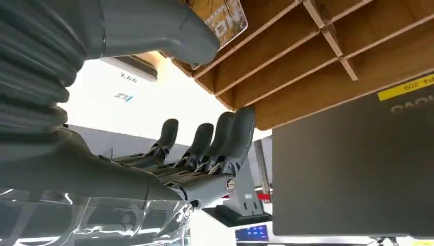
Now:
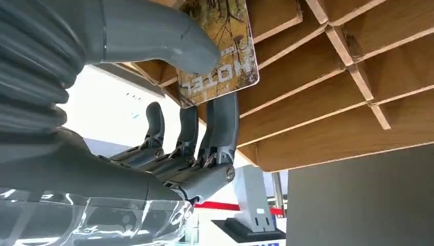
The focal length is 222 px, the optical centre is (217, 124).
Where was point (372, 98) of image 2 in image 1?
[341, 53]
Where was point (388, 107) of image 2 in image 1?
[354, 66]
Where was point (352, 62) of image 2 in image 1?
[324, 24]
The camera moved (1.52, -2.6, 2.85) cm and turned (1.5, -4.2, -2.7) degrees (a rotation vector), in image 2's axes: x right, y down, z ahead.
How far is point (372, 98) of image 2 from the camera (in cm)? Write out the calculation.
Same point in image 1: (341, 53)
Lens distortion: small
Corrected for the turn = (341, 53) rotated by (-1.5, 4.2, 2.7) degrees = (365, 63)
Shift in y = 63 - 98 = -35 px
Pixels from centre = 63 - 124 = -61 px
Depth = (focal length * move down - pixels from centre * move ahead) / shift = (222 * (-2.6) - (-61) * 2.85) / (-35) = (-577.2 - (-173.85)) / (-35) = -403.35 / (-35) = 11.5 cm
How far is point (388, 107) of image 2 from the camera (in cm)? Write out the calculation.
Same point in image 1: (354, 66)
Lens distortion: small
Corrected for the turn = (354, 66) rotated by (-1.5, 4.2, 2.7) degrees = (379, 77)
Shift in y = 77 - 107 = -30 px
Pixels from centre = 77 - 124 = -47 px
Depth = (focal length * move down - pixels from centre * move ahead) / shift = (222 * (-2.6) - (-47) * 2.85) / (-30) = (-577.2 - (-133.95)) / (-30) = -443.25 / (-30) = 14.8 cm
